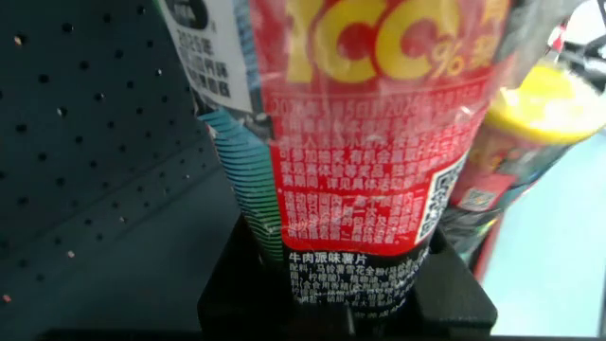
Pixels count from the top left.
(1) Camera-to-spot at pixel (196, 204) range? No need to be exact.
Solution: 31 centimetres
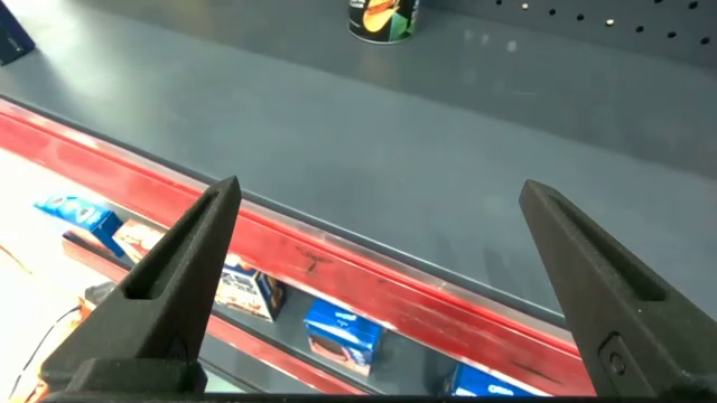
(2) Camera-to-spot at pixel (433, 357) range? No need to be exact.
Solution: 51 centimetres
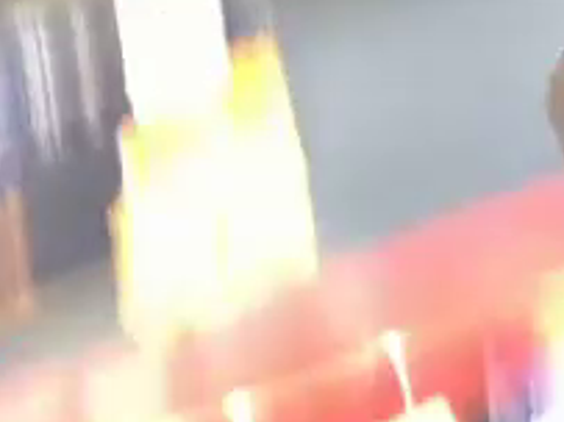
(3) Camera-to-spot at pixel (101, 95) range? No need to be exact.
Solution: 24 centimetres
